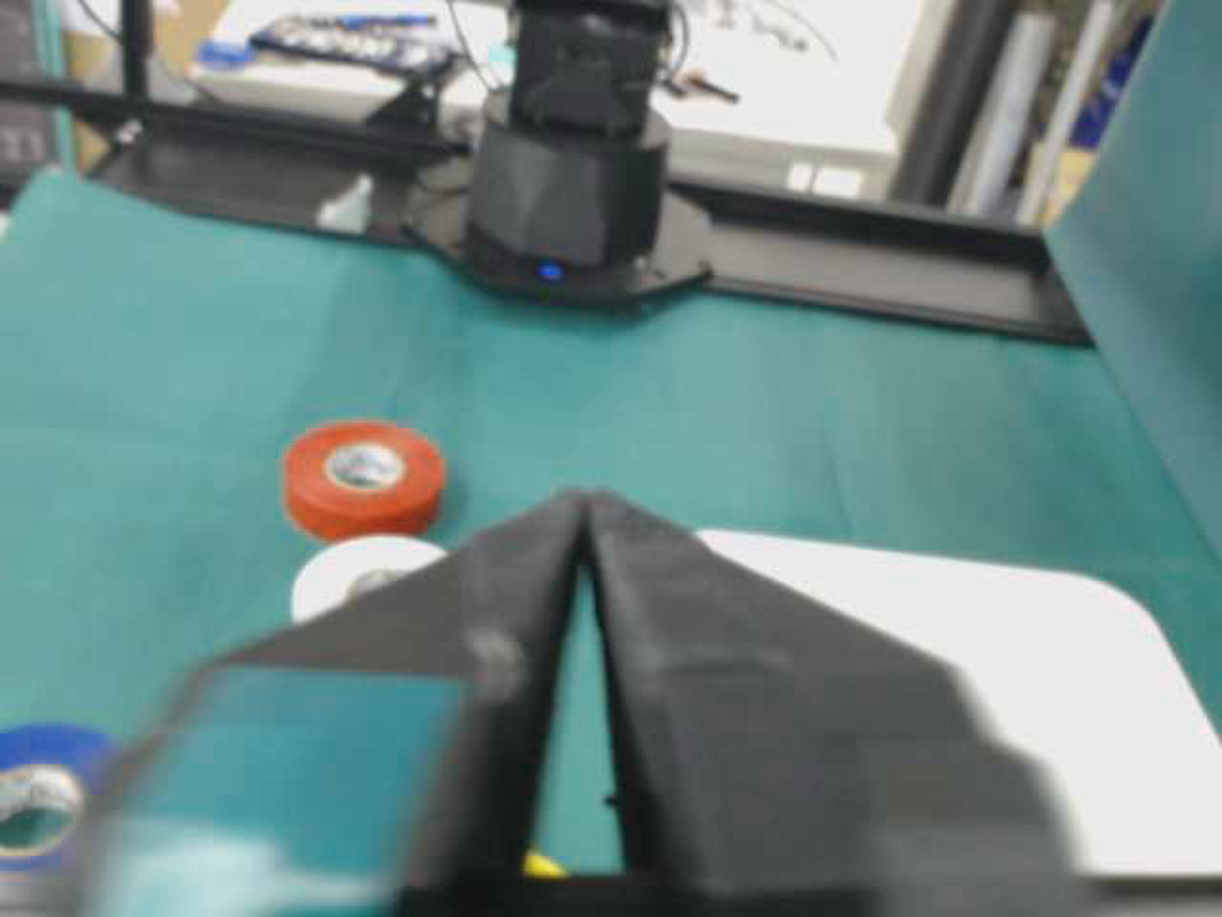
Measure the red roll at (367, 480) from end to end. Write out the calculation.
Real size ≈ 7.1 cm
Endpoints: (285, 480), (443, 480)
Apparent size = 443 - 285 = 158 px
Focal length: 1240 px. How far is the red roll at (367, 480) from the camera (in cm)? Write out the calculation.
Distance from the camera = focal length · real size / apparent size = 1240 · 7.1 / 158 = 55.7 cm
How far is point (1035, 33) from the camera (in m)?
2.866
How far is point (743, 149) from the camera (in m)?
1.315
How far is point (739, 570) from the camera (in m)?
0.115
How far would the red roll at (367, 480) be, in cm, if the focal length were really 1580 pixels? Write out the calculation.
Distance from the camera = focal length · real size / apparent size = 1580 · 7.1 / 158 = 71.0 cm
